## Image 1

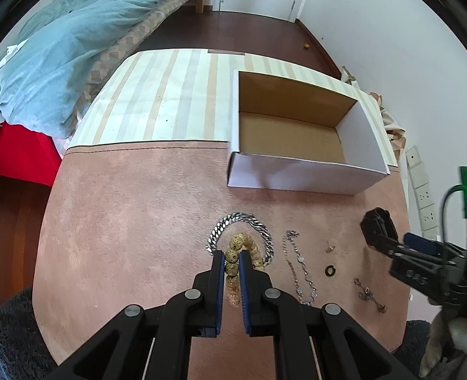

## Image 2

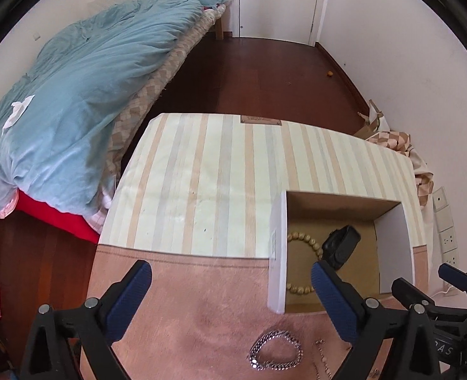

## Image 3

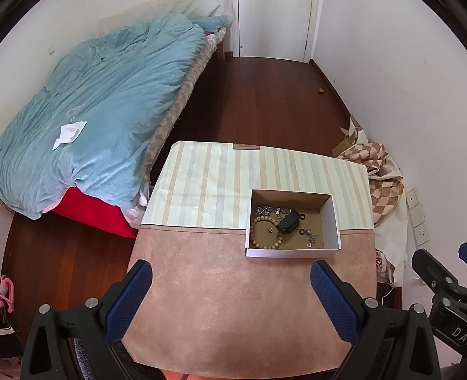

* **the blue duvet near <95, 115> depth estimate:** 41.3 cm
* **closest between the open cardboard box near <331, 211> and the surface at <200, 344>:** The surface at <200, 344>
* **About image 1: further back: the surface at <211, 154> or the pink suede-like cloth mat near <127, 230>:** The surface at <211, 154>
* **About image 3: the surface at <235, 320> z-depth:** 31.4 cm
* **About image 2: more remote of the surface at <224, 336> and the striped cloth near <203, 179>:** The striped cloth near <203, 179>
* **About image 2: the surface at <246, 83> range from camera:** 117.8 cm
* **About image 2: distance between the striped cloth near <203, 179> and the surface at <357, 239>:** 22.1 cm
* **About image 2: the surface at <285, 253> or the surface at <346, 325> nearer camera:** The surface at <346, 325>
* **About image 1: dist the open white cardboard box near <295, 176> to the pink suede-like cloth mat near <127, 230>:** 18.7 cm
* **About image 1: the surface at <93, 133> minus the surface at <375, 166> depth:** 3.3 cm
